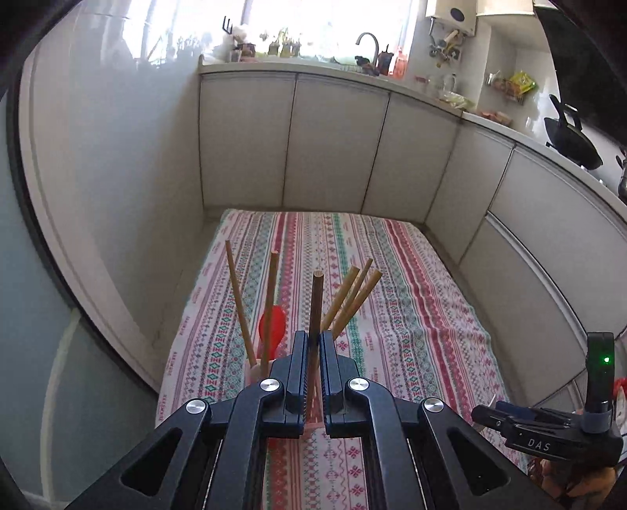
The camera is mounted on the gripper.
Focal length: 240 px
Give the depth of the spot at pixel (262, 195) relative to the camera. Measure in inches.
43.3in.

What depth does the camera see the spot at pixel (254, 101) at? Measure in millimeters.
783mm.

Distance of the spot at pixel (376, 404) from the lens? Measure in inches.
2.6in.

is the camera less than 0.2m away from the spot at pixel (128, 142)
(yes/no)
No.

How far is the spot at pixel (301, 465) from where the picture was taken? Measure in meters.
0.239m.

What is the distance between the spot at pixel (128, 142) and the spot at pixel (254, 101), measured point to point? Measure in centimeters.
59.7cm.

